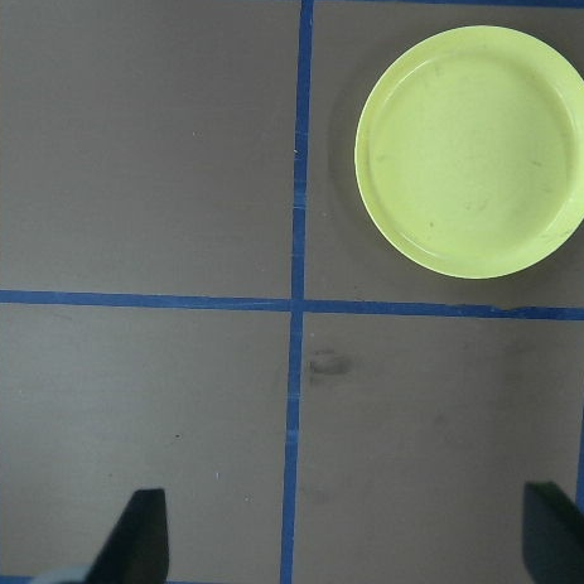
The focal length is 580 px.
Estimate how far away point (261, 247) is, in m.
0.456
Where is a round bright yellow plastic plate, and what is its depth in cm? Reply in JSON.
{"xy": [479, 135], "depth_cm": 44.3}
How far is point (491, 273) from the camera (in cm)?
44.2
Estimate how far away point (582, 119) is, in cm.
43.4
